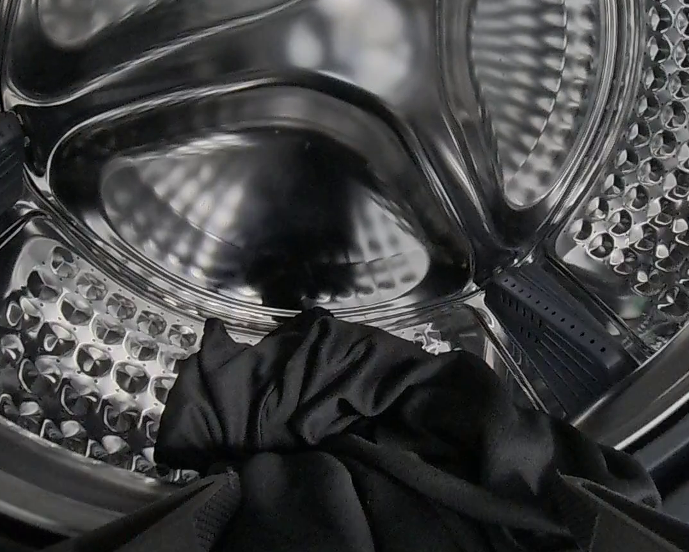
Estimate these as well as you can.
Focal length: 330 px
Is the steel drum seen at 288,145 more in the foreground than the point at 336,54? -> No
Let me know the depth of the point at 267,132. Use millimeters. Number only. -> 231
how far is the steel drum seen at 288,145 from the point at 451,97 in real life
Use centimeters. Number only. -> 12.4
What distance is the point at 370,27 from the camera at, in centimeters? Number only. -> 18.9
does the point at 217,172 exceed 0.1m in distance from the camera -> Yes
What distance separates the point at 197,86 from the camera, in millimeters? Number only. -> 202
